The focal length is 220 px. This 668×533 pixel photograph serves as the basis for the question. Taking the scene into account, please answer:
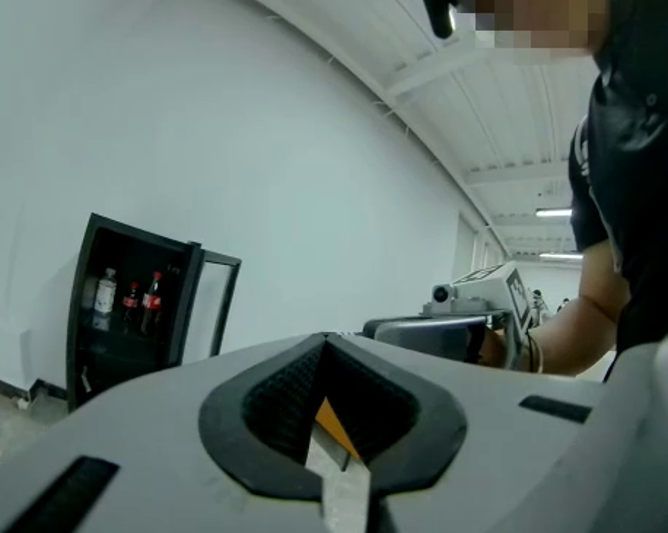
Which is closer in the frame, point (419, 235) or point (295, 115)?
point (295, 115)

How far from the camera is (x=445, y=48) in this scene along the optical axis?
105.7cm

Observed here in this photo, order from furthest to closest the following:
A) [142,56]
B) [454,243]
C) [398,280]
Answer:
[454,243] → [398,280] → [142,56]

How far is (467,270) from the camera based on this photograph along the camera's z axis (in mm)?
3339

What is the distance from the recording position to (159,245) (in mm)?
595

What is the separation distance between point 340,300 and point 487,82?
2142mm

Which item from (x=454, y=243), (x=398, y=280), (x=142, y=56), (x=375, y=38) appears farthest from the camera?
(x=454, y=243)

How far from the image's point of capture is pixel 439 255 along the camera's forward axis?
2539 mm

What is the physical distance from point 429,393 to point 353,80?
2.134 metres

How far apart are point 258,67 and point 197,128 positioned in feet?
1.984

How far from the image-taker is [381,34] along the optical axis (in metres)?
1.083

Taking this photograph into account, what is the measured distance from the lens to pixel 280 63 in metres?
1.067

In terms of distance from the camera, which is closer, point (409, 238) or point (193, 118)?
point (193, 118)

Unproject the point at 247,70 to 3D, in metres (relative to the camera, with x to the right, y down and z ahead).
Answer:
(-0.515, -1.173, 0.949)

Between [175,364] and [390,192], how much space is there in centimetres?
187.7

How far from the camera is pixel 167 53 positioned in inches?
25.48

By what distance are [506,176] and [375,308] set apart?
2.340 m

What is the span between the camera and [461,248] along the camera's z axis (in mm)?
3098

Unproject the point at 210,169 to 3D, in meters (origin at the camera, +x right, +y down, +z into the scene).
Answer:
(-0.631, -0.484, 0.951)

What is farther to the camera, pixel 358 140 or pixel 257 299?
pixel 358 140

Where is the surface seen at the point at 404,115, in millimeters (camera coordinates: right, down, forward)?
(679, -1362, 1696)

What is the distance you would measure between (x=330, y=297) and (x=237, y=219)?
0.817m

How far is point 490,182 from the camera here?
2401 mm
